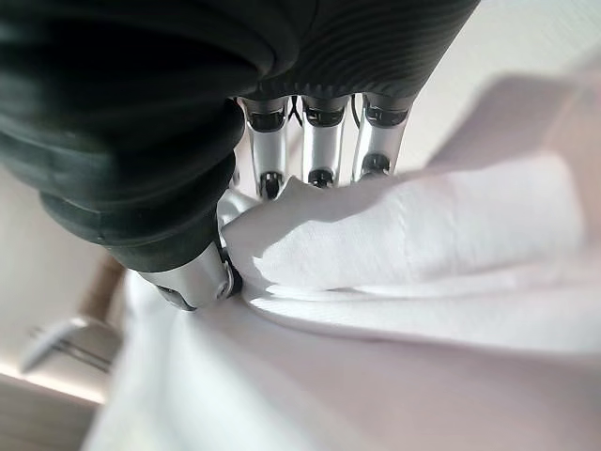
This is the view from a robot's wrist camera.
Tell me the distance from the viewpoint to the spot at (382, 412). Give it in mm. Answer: From the viewpoint of this photo, the spot at (382, 412) is 97 mm away.
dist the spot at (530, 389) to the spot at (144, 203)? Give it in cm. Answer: In the real scene, the spot at (530, 389) and the spot at (144, 203) are separated by 12.5 cm, point to point.
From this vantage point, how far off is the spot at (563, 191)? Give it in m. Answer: The camera sees the spot at (563, 191) at a depth of 0.100 m.
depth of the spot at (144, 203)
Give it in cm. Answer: The distance from the camera to the spot at (144, 203) is 6.3 cm.
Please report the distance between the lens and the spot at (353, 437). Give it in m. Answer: The spot at (353, 437) sits 0.095 m from the camera.
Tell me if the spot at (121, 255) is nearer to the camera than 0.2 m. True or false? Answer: true
